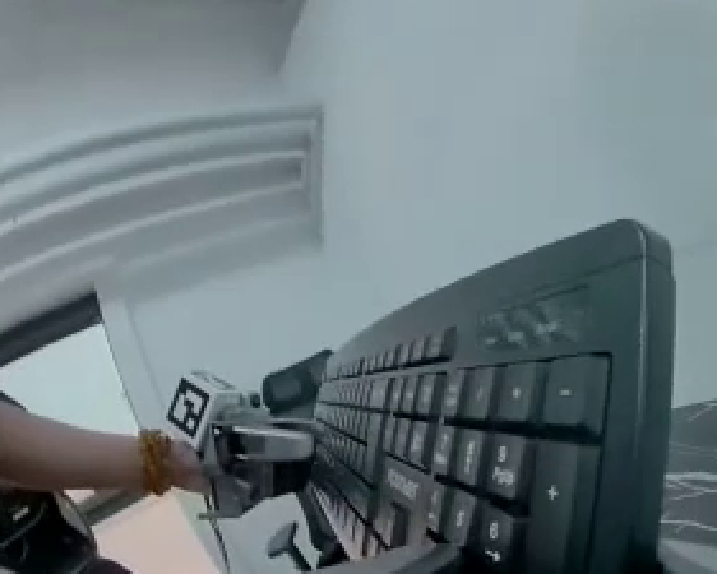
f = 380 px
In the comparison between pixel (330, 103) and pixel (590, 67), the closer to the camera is pixel (590, 67).
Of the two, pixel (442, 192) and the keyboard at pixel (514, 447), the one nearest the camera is the keyboard at pixel (514, 447).
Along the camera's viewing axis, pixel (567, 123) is 26.2 inches out.
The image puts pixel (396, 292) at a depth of 57.9 inches.
